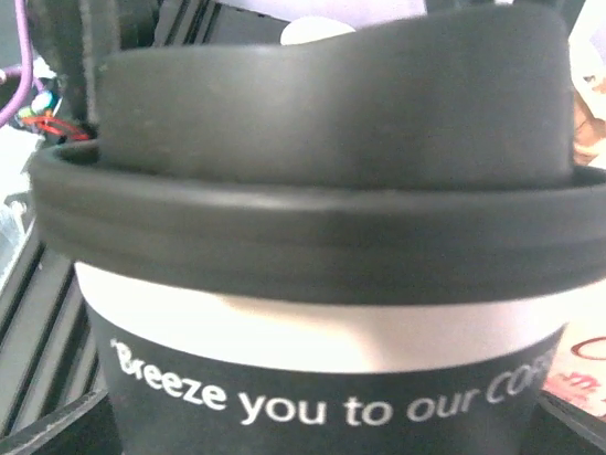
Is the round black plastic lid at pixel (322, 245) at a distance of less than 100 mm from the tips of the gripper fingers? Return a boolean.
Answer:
True
